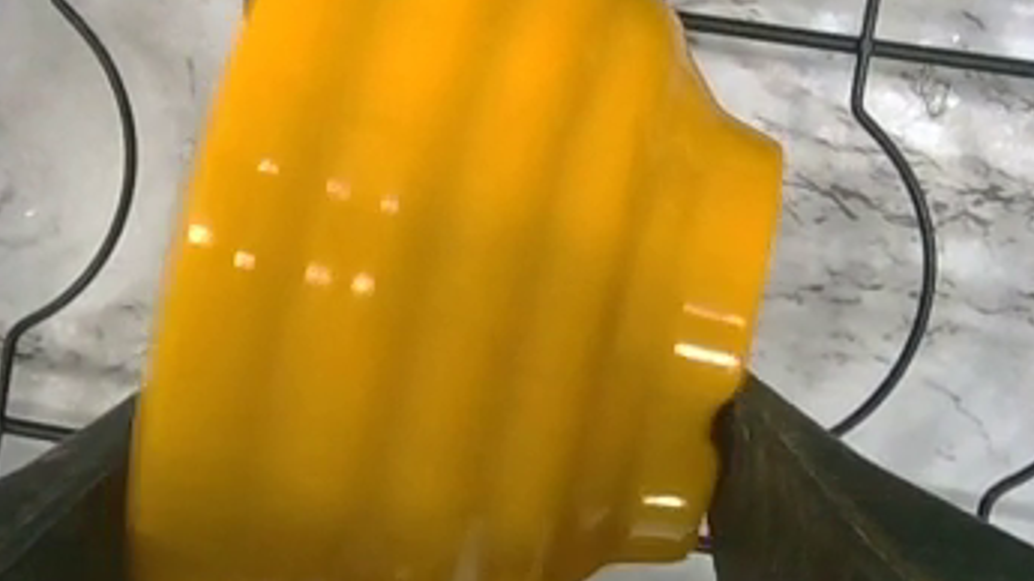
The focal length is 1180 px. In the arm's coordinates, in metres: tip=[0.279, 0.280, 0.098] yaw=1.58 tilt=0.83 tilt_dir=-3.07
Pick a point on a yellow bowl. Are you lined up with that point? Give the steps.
Yellow bowl: at (478, 223)
Where the gripper would land, going straight down: (454, 398)
Offset right in the image ≈ 0.007 m
Offset up in the image ≈ 0.024 m
Image right, in the arm's axes = (cos(yaw), sin(yaw)) = (cos(1.58), sin(1.58)) = (-0.009, 1.000)
Image up, in the arm's axes = (-sin(yaw), cos(yaw)) = (-1.000, -0.009)
Move = offset right × image right + offset up × image up = 0.007 × (-0.009, 1.000) + 0.024 × (-1.000, -0.009) = (-0.024, 0.007) m
Goal = tip + move = (0.279, 0.280) + (-0.024, 0.007) = (0.255, 0.287) m
Length of the move = √((-0.024)² + 0.007²) = 0.025 m
Lined up (within 0.02 m)? 0.025 ≥ 0.02, so no
